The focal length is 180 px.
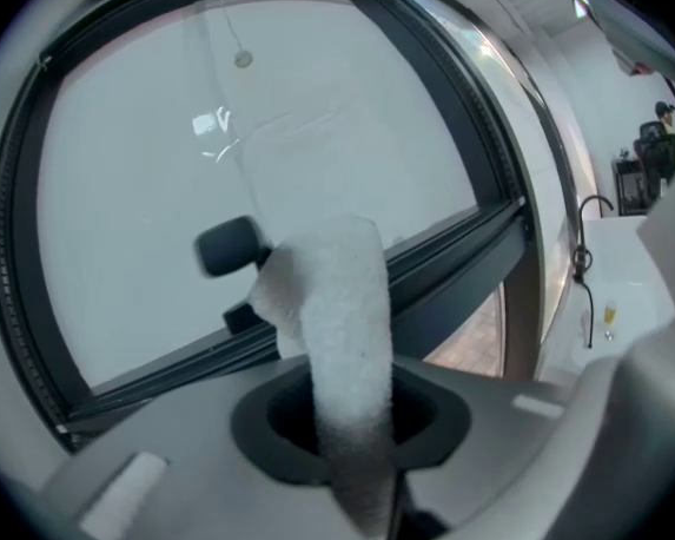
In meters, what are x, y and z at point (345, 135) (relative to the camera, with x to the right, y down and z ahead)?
(0.010, -0.168, 0.189)

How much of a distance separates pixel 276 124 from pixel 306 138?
4.0 cm

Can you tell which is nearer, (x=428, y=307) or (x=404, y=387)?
(x=404, y=387)

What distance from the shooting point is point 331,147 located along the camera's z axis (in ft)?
0.604

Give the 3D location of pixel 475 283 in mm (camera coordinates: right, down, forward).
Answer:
(144, 15, 159)

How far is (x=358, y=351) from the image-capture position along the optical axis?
0.078 meters

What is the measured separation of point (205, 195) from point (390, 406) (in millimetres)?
224

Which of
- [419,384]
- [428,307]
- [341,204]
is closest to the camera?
[419,384]

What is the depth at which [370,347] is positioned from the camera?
7.9 centimetres

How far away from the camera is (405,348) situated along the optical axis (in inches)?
5.23

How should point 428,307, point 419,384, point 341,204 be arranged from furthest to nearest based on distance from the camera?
point 341,204 → point 428,307 → point 419,384

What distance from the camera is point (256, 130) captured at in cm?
15.6

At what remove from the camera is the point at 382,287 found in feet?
0.283

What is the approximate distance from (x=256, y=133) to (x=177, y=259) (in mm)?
157

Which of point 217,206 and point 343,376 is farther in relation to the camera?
point 217,206

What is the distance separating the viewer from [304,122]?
0.172 metres

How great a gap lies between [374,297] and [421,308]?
0.073m

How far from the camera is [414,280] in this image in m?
0.132

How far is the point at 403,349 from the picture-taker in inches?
5.22

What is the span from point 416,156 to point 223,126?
258 mm

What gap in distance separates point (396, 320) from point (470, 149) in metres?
0.349

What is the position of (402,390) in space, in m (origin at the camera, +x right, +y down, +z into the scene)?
(0.030, 0.055, 0.070)
